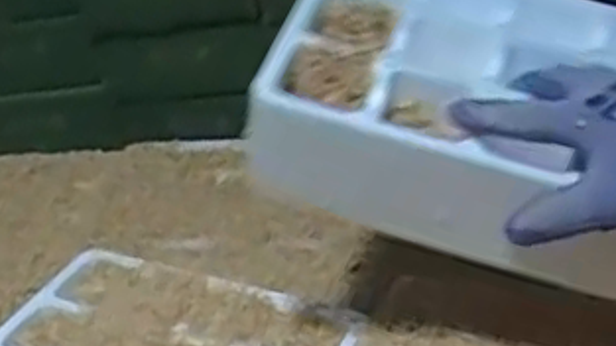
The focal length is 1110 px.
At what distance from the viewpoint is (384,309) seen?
932mm

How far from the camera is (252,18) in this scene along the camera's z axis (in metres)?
1.162

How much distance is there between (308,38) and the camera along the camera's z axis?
0.640 meters

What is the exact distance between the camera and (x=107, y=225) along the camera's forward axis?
1.086 meters

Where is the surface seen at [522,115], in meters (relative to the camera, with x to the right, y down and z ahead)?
(0.113, -0.031, 0.589)

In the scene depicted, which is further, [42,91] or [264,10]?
[42,91]

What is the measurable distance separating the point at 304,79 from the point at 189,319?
23.3 cm

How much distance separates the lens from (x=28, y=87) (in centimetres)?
131.1

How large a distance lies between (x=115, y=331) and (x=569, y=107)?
0.360 metres

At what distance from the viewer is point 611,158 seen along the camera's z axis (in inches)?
21.64

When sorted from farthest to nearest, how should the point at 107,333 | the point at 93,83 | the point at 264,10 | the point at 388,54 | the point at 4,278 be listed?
1. the point at 93,83
2. the point at 264,10
3. the point at 4,278
4. the point at 107,333
5. the point at 388,54

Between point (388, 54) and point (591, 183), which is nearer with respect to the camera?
point (591, 183)

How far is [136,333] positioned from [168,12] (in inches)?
20.06

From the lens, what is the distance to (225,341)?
2.511ft

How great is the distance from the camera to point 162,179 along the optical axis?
1145mm

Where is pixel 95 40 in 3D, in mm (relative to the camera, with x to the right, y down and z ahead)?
(-237, -148, 1233)

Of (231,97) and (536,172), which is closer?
(536,172)

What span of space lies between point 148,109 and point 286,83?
2.223 ft

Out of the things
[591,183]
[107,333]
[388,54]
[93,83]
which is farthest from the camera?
[93,83]

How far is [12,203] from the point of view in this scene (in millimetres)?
1137

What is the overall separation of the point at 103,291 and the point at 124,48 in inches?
18.50

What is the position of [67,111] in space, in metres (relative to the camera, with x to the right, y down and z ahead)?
(-0.285, -0.074, 1.317)

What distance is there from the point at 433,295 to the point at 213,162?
1.053ft
